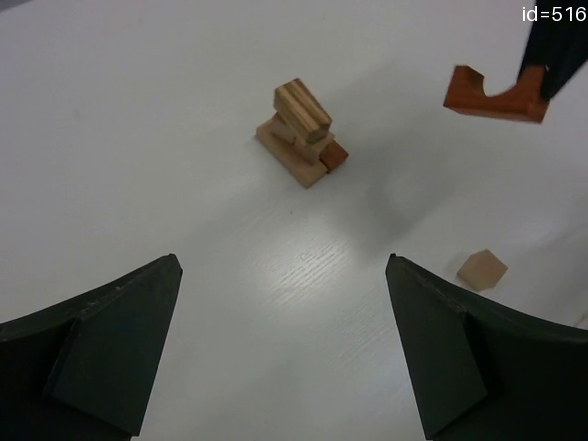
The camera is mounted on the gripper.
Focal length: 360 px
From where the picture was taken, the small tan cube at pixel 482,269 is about 36.8 cm away.
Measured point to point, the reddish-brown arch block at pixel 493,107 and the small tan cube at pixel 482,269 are 19.2 cm apart.
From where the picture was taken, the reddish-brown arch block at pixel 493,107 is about 23.7 cm away.
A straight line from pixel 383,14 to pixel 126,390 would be 55.4 cm long.
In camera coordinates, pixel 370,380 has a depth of 34.8 cm.
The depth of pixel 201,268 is 36.3 cm.
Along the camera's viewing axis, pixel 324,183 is 41.0 cm out.
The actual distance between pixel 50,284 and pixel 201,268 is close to 14.3 cm.
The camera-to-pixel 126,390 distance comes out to 10.6 cm.
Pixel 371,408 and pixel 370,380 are 2.4 cm apart.
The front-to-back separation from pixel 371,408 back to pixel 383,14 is 16.6 cm.
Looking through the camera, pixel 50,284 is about 34.2 cm away.
